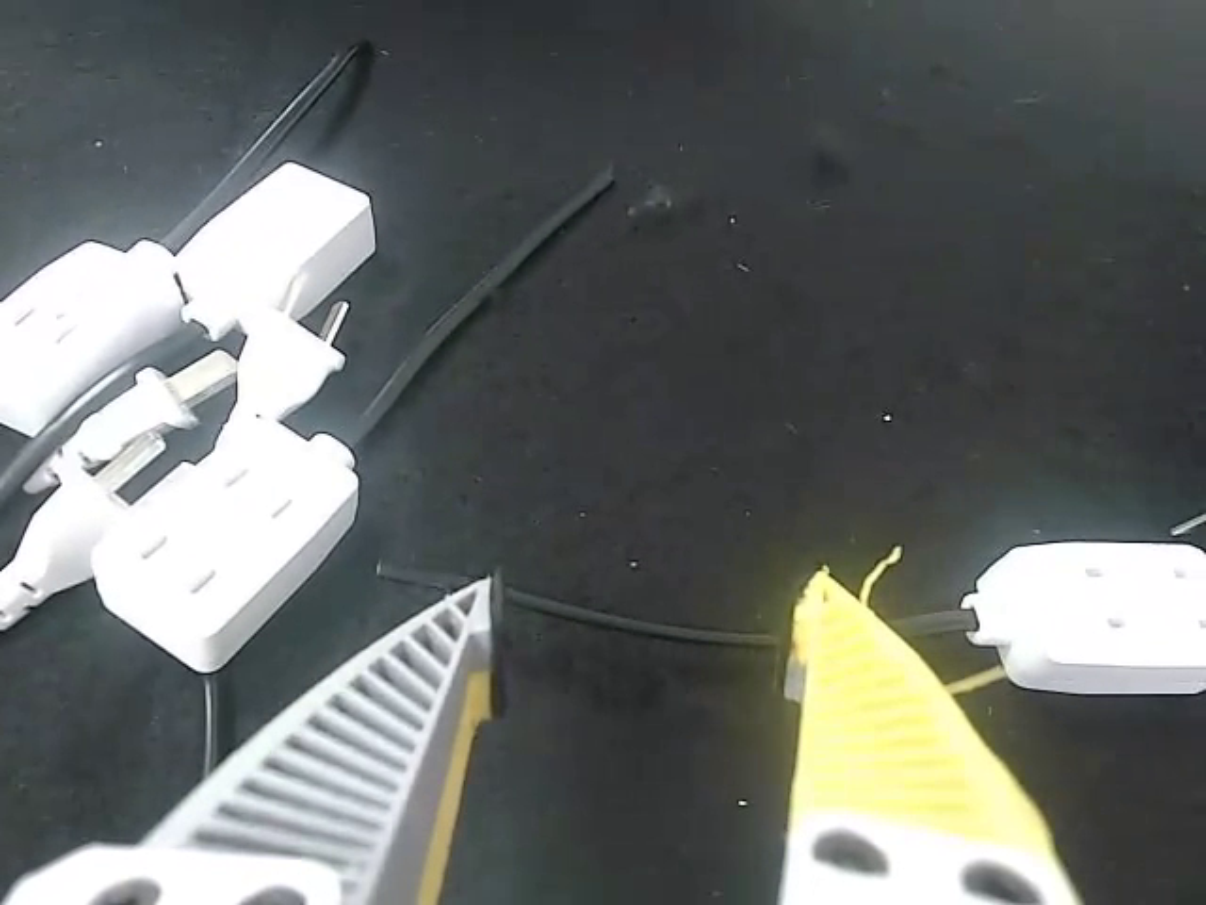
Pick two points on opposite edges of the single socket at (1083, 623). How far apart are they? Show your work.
Physical size ≈ 3.4 cm
Edge pixels: (1083, 542), (1083, 694)
Apparent size = 694 - 542 = 152 px
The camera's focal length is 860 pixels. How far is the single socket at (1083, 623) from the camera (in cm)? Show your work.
Depth = focal length · physical size / apparent size = 860 · 3.4 / 152 = 19.2 cm
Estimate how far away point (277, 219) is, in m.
0.226
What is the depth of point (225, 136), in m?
0.273
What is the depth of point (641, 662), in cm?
18.9
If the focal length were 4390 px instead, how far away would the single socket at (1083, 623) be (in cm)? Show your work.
Depth = focal length · physical size / apparent size = 4390 · 3.4 / 152 = 98.2 cm
